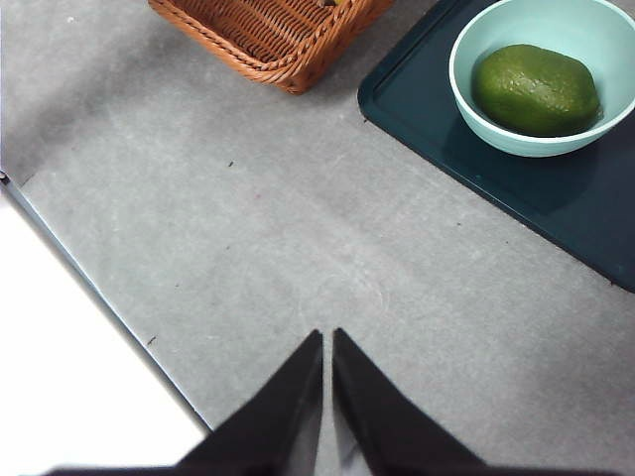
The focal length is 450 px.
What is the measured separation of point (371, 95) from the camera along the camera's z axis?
37.3 cm

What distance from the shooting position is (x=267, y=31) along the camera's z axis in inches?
16.48

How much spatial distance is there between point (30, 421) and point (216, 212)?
21.7 cm

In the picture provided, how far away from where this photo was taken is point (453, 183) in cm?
33.5

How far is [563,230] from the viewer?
30.2cm

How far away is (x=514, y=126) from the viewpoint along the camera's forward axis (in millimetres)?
312

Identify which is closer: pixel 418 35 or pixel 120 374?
pixel 120 374

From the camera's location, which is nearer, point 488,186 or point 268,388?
point 268,388

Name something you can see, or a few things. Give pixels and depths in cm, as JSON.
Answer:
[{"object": "bowl", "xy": [466, 68], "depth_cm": 31.4}, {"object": "dark green avocado", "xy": [535, 90], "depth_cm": 29.0}]

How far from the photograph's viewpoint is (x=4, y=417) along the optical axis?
35.4 centimetres

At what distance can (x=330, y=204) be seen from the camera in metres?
0.35

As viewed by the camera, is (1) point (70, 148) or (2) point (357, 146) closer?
(2) point (357, 146)

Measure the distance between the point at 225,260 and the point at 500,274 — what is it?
0.672 feet

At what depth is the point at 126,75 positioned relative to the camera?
45.0cm

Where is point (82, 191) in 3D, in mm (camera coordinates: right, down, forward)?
(-222, -41, 412)

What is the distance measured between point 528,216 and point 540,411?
0.12 metres

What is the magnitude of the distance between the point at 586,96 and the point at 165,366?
346mm

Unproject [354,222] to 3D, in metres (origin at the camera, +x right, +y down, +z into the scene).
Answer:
(0.022, -0.011, 0.342)
